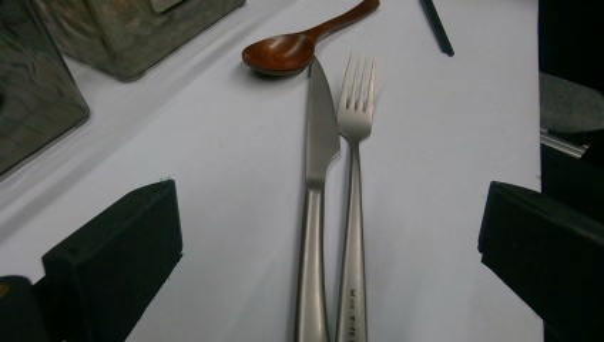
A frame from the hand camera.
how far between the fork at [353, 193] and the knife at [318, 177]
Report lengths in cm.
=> Roughly 2.1 cm
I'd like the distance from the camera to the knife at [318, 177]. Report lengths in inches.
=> Roughly 6.8 in
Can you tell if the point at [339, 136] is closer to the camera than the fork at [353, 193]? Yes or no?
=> No
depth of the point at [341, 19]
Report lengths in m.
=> Roughly 0.279 m
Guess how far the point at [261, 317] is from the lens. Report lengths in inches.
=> Roughly 5.1 in
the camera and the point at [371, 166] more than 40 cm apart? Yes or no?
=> No
